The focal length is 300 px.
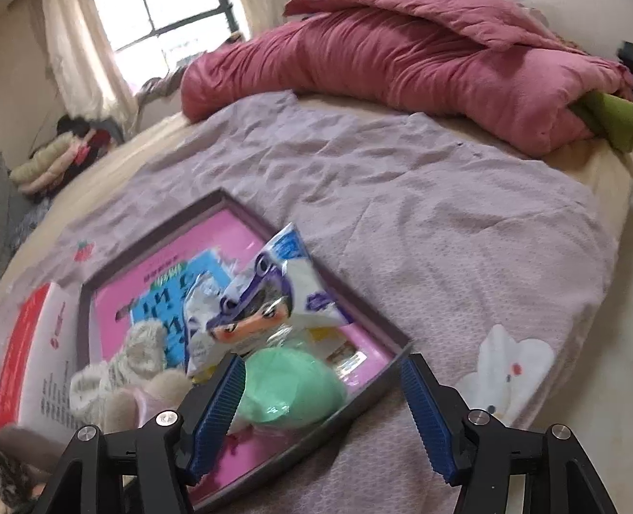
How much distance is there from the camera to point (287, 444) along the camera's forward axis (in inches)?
5.68

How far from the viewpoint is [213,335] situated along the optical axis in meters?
0.153

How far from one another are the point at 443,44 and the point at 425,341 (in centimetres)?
47.5

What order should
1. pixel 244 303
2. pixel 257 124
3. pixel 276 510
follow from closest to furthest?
pixel 276 510, pixel 244 303, pixel 257 124

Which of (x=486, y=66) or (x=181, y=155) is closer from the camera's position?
(x=486, y=66)

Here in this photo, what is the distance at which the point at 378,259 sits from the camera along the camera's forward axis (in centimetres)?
22.5

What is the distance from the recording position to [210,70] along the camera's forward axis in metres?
0.867

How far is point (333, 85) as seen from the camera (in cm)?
64.8

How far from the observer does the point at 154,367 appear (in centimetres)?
15.0

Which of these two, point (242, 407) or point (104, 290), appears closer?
point (242, 407)

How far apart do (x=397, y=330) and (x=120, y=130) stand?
9.230 ft

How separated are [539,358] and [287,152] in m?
0.392

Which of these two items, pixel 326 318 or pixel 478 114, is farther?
pixel 478 114

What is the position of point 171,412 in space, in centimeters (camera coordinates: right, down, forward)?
(-4.3, 4.4, 7.0)

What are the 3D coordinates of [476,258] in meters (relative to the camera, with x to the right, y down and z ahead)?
(0.124, -0.001, 0.209)

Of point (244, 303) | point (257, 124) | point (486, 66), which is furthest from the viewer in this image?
point (257, 124)

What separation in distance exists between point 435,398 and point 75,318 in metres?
0.342

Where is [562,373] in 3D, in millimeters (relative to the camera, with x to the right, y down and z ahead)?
(199, 90, 165)

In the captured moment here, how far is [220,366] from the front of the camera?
9.8 cm

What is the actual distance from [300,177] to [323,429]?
0.291 metres

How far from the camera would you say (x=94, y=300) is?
11.27 inches

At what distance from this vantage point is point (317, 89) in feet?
2.448

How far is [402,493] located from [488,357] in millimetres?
98
